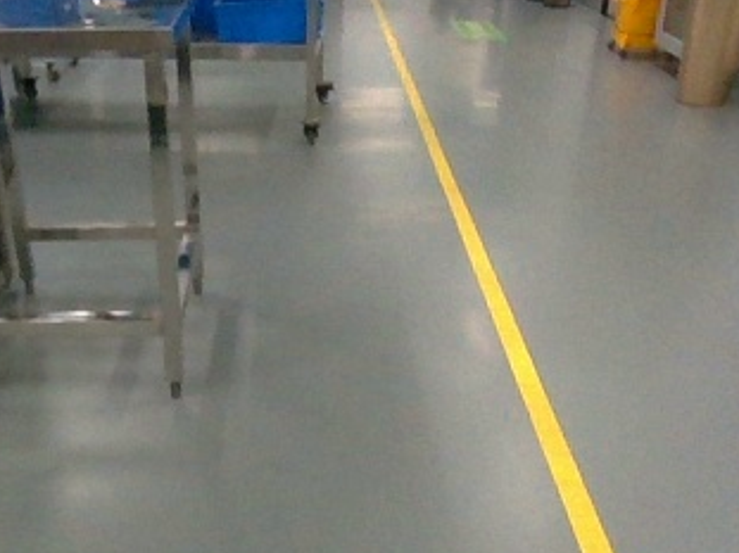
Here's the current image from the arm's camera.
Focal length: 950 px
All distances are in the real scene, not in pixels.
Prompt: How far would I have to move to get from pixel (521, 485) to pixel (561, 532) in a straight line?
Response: 15.5 cm

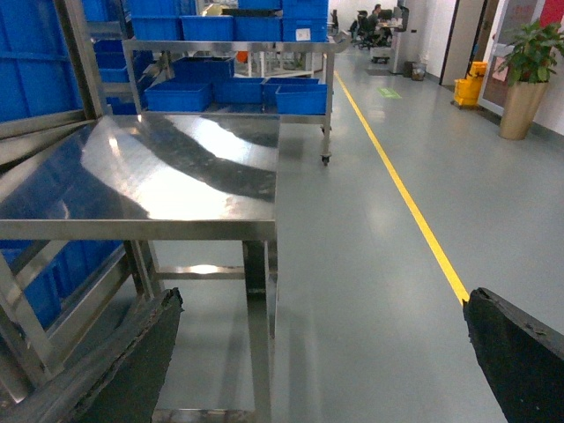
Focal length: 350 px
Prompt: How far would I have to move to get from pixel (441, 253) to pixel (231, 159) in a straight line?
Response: 142.2 cm

